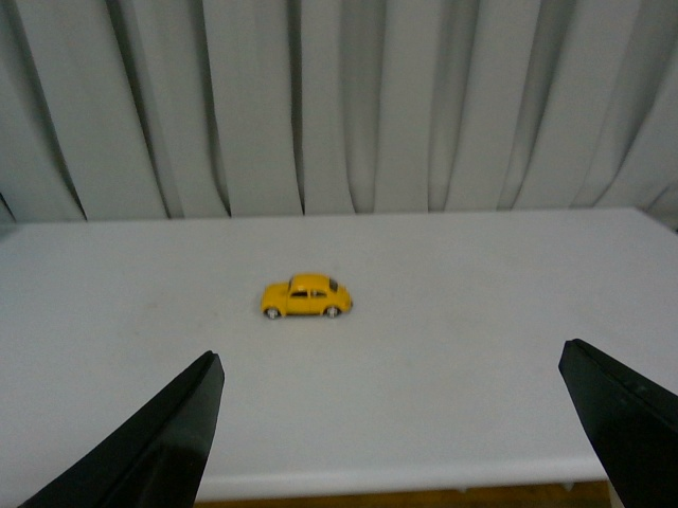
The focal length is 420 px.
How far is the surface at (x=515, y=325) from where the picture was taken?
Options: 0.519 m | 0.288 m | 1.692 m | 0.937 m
0.519 m
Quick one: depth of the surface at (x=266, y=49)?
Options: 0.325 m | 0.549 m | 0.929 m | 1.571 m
0.549 m
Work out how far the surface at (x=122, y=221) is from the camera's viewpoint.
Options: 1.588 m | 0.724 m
0.724 m
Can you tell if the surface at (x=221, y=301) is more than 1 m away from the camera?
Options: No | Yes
No
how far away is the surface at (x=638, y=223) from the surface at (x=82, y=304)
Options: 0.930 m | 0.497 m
0.930 m
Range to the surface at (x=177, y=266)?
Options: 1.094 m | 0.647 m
0.647 m
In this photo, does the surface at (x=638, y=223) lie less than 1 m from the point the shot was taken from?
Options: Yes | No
Yes
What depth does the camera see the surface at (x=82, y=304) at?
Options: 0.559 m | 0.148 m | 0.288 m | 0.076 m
0.559 m
